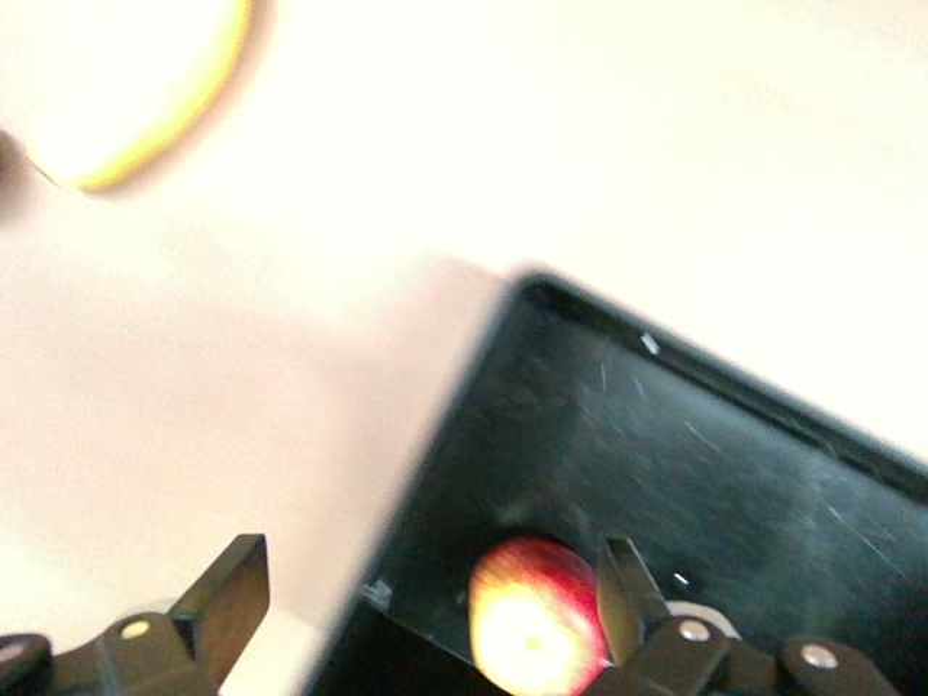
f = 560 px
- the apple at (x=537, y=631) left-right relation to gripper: Right.
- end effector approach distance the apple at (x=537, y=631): 9.1 cm.
